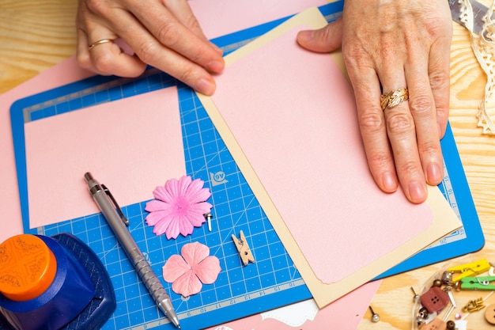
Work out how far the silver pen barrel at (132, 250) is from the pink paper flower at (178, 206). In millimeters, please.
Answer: 50 mm
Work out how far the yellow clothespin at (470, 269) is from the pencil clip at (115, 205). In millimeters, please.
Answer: 275 mm
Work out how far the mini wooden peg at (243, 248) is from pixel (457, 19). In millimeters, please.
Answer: 256 mm
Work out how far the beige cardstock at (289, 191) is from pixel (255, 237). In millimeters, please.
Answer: 44 mm
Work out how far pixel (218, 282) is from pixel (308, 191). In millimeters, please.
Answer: 97 mm
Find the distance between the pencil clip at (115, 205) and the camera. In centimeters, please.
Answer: 63.3 cm
